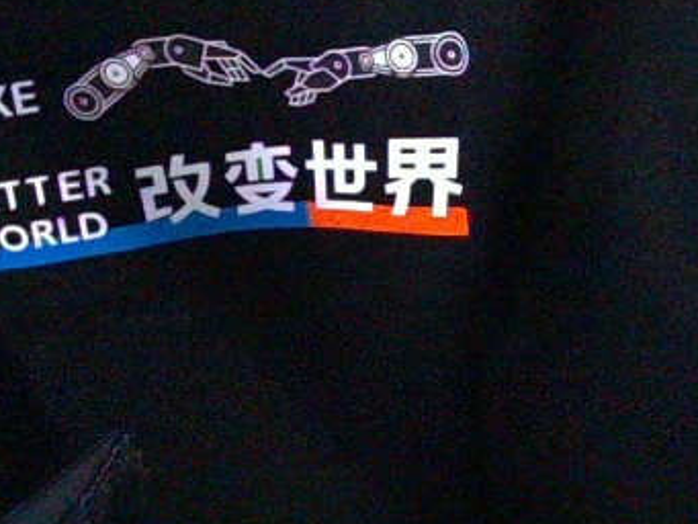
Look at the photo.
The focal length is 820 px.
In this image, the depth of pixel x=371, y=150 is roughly 33 centimeters.
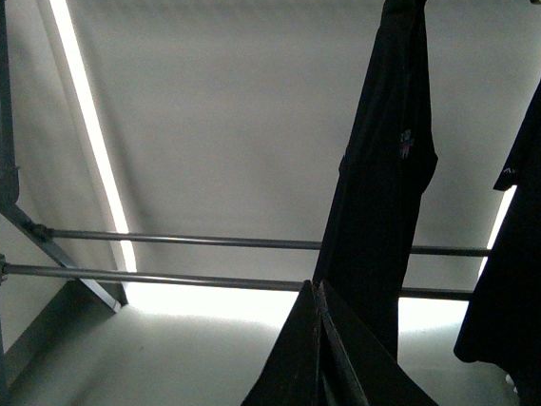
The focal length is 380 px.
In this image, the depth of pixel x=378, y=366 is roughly 7 centimeters.
